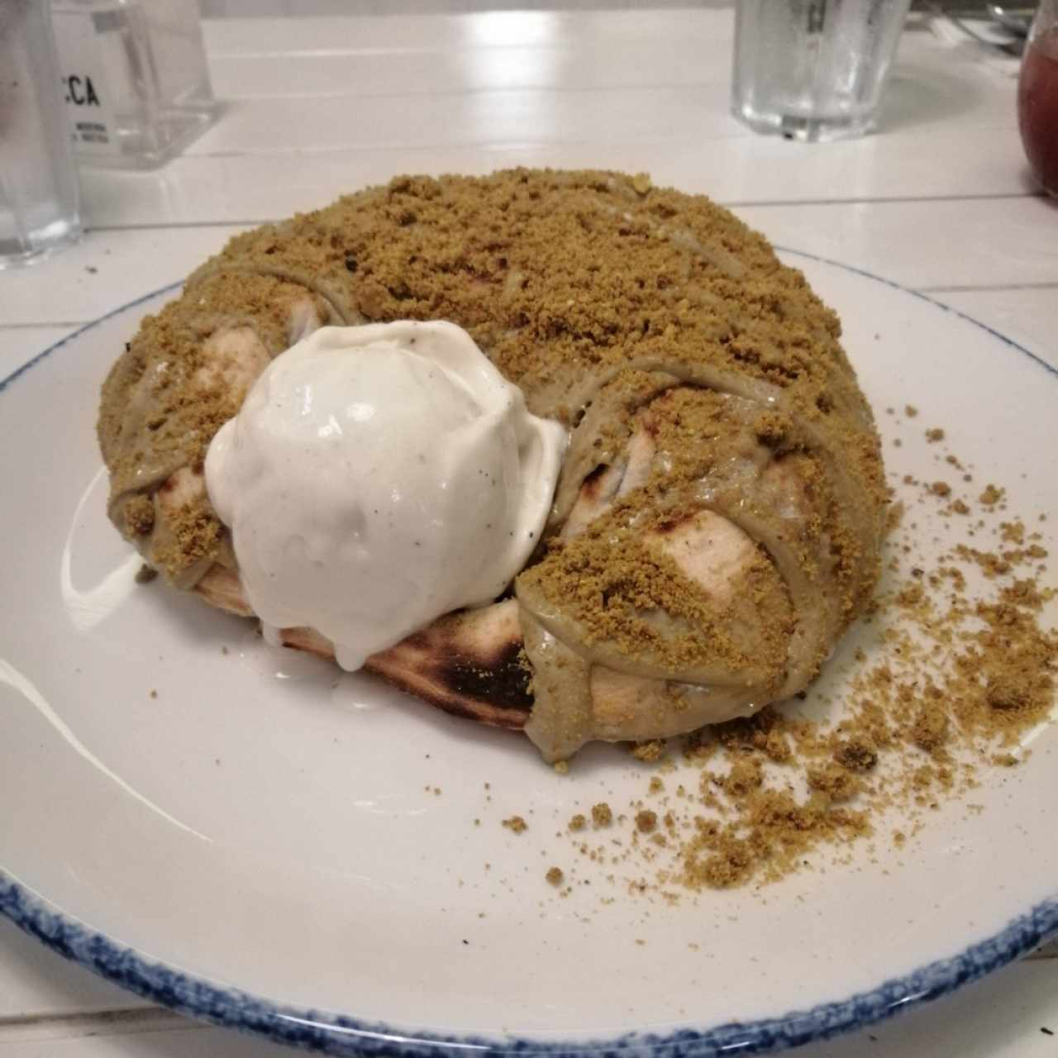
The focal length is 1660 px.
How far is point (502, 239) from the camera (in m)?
0.34
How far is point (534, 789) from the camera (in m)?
0.29
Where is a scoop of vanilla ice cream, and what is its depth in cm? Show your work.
Pixel: (380, 483)
Opposite edges: (237, 556), (526, 411)
Apparent size = sqrt((526 - 237)^2 + (556 - 411)^2) = 323 px
True size: about 5.8 cm
Distance from the camera = focal length * true size / apparent size = 1660 * 5.8 / 323 = 29.8 cm
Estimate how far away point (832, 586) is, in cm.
30.7
